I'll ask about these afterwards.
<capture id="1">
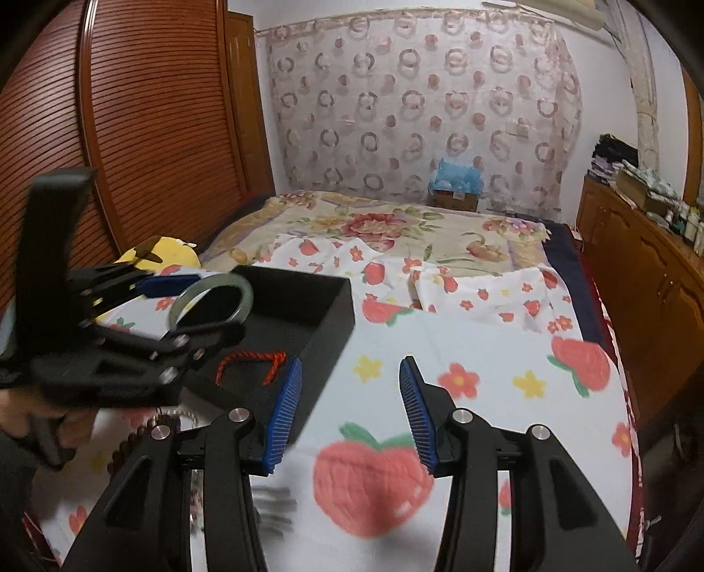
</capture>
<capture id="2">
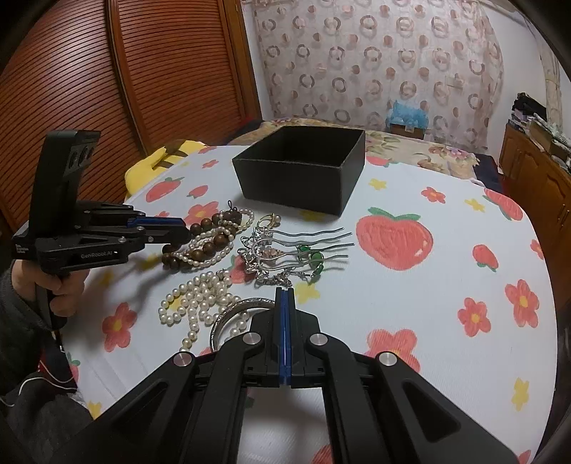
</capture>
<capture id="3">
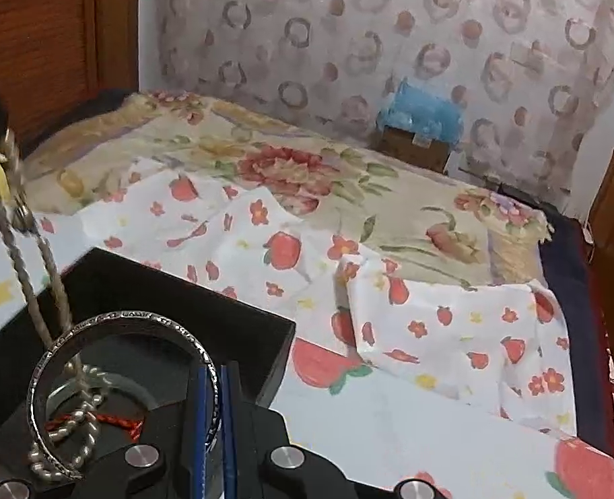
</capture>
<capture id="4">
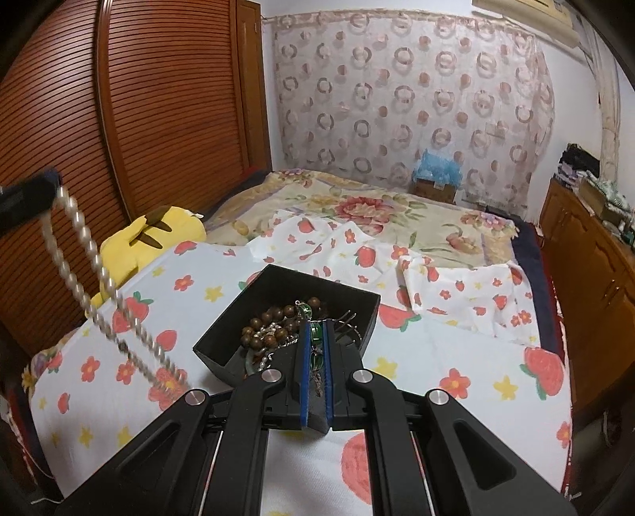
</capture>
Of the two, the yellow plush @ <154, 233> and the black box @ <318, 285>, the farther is the yellow plush.
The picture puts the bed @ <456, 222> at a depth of 98 cm.
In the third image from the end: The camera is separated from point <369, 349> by 13 cm.
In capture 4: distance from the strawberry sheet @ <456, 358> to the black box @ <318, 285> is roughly 17 cm
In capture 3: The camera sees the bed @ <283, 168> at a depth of 110 cm.
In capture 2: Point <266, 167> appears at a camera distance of 22 cm.
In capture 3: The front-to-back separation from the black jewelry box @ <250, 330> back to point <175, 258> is 42 cm.
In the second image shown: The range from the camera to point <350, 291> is 16 cm.
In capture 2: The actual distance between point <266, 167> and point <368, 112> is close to 200 cm.
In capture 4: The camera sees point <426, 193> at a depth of 158 cm.
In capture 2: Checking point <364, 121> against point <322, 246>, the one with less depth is point <322, 246>.
